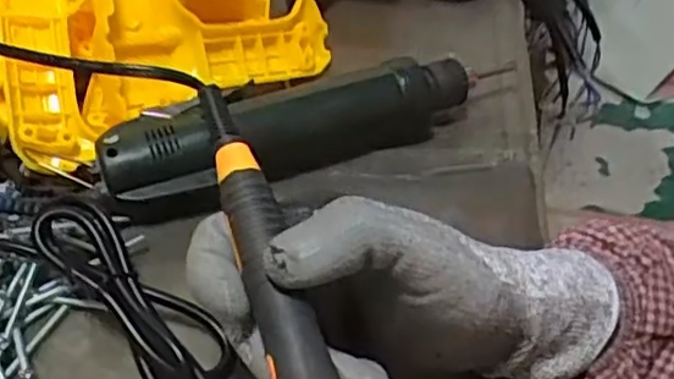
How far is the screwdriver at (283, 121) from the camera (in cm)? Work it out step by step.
Edges: (99, 168), (473, 84)
True size across the line of sight ≈ 21.6 cm
Size in pixels = sqrt((473 - 99)^2 + (168 - 84)^2) = 383 px
Focal length ≈ 730 px
Depth = focal length * true size / size in pixels = 730 * 21.6 / 383 = 41.2 cm
